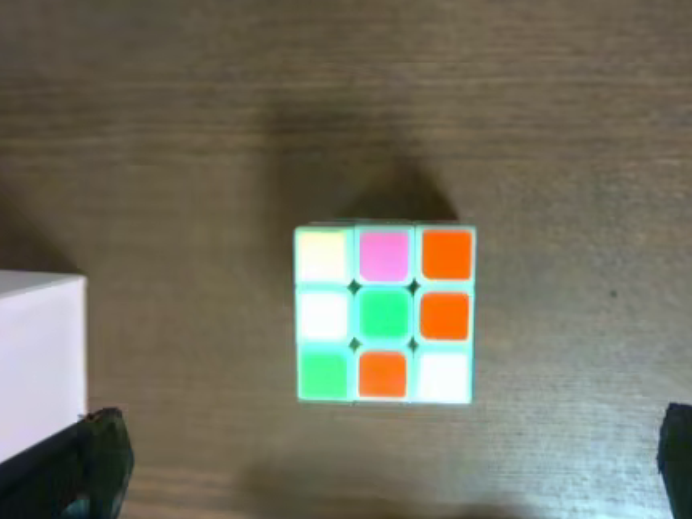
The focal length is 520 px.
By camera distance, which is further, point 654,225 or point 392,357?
point 654,225

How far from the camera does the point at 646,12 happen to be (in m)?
0.193

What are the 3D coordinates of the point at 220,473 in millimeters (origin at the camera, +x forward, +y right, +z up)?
(240, -56, -96)

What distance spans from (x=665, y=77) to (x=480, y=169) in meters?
0.080

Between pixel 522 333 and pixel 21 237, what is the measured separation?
224mm

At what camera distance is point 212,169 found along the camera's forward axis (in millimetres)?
225

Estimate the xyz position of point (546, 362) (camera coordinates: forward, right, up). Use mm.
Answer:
(213, 84, -43)

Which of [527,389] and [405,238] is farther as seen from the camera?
[527,389]

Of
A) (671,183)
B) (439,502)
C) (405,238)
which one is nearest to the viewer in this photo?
(405,238)

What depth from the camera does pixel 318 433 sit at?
9.11 inches

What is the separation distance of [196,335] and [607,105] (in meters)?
0.197

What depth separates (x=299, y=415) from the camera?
23.2 centimetres

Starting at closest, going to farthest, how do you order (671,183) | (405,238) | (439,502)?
(405,238)
(671,183)
(439,502)

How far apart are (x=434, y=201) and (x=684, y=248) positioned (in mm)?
103

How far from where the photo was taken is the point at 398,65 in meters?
0.209

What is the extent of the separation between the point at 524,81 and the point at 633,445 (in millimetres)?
158

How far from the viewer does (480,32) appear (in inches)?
7.98

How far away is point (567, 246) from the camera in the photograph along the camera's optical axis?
207mm

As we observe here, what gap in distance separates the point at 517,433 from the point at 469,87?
14.6cm

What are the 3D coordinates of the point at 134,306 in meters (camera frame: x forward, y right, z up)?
(0.237, -0.093, -0.021)

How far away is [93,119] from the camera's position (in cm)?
23.0

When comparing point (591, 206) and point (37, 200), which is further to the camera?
point (37, 200)

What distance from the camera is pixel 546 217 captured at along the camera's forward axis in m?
0.207
